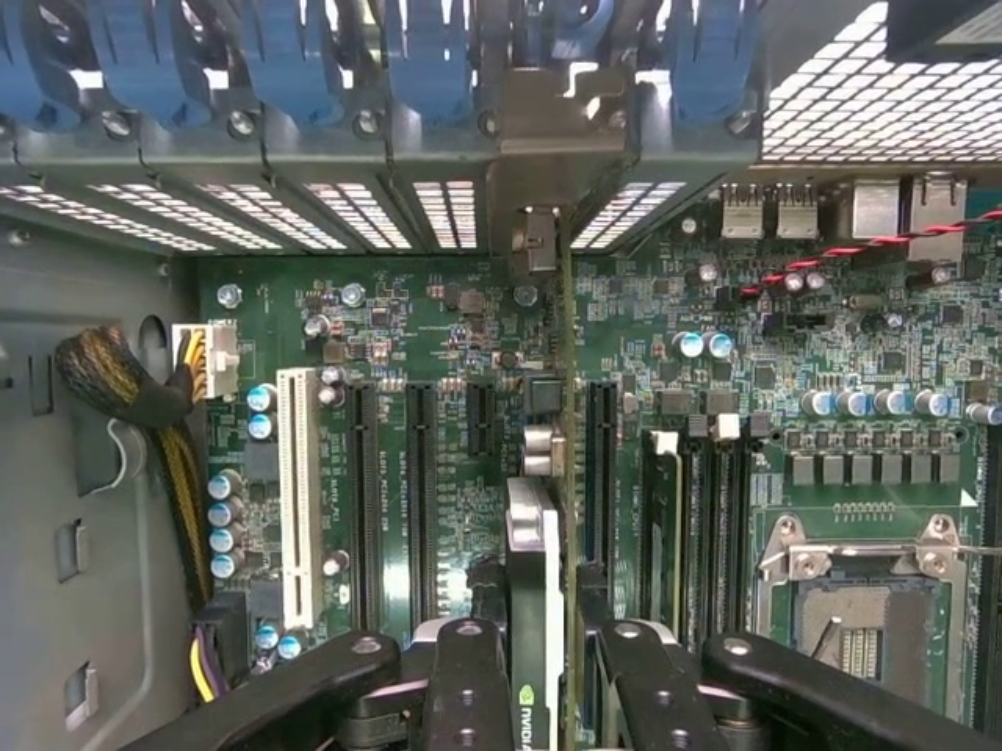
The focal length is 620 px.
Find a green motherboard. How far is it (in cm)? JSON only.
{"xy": [423, 337], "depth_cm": 21.1}
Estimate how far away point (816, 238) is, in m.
0.202
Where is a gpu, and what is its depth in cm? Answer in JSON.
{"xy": [536, 628], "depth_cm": 13.6}
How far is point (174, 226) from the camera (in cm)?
15.4
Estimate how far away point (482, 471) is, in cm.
21.4
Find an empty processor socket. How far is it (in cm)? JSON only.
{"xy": [852, 603], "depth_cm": 21.8}
